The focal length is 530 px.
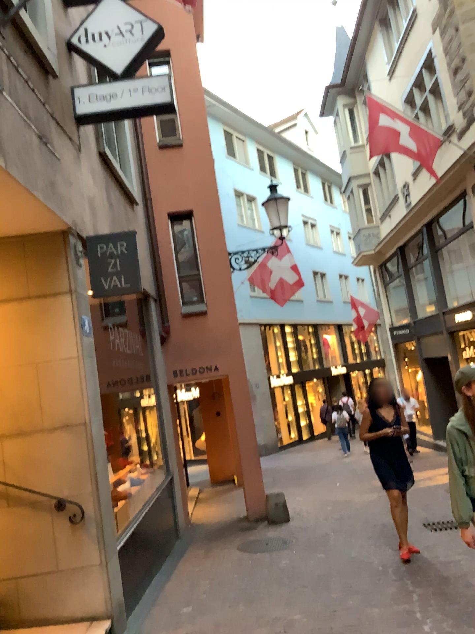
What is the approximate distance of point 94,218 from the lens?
4441mm

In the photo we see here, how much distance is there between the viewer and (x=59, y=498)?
3.87m

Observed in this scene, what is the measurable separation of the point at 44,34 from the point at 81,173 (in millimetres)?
1039

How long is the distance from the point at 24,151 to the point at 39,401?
1.81 m

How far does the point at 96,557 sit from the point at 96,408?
106 cm

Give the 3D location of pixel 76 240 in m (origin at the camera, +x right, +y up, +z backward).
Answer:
(-1.26, 0.55, -4.18)

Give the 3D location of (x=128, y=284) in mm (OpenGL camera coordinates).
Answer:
(-855, 201, -4207)

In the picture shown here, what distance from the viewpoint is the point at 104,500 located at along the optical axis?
12.8 ft

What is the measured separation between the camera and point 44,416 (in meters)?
3.95

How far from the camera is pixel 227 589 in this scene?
4.63 m

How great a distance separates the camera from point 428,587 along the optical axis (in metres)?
4.08

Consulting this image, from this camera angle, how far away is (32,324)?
13.2 ft

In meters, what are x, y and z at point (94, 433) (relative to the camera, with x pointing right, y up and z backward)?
(-1.06, -0.92, -3.95)

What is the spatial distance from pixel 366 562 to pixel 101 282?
3380 mm

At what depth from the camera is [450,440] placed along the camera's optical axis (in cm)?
305

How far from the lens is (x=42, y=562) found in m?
3.80
